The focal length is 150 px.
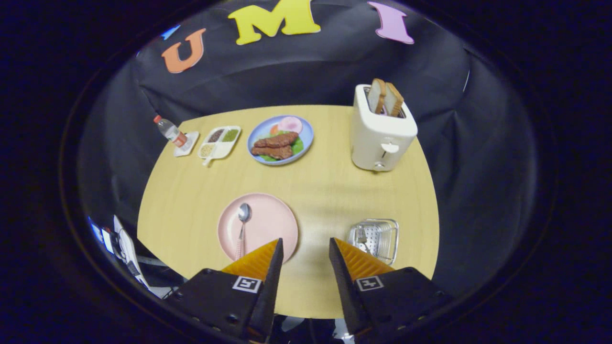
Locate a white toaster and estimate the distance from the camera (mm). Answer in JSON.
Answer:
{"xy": [381, 131], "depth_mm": 268}

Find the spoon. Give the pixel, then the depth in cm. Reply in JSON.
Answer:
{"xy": [244, 218], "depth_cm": 33.3}

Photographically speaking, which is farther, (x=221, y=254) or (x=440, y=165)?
(x=440, y=165)

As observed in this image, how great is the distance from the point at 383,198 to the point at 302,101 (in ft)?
1.93

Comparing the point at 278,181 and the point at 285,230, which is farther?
the point at 278,181

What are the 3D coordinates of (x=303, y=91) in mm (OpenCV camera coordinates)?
(-31, -431, 588)

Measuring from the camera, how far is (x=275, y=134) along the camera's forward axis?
0.46 metres

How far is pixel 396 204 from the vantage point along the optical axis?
35.0cm

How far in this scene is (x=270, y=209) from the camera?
35.2 centimetres

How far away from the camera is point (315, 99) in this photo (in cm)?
62.4

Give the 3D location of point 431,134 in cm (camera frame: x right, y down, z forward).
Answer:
(74.0, -29.1, 68.7)

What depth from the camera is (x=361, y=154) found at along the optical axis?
351 millimetres

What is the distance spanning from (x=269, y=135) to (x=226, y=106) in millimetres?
456

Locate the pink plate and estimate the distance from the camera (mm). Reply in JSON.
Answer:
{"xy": [270, 224], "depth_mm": 334}

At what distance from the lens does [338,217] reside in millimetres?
344

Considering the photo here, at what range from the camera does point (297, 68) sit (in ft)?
1.55

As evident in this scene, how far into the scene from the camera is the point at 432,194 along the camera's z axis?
0.35 metres

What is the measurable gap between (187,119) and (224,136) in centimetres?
59.9

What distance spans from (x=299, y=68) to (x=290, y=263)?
751 mm

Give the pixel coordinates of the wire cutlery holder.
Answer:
(377, 238)

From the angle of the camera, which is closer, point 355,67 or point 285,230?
point 285,230
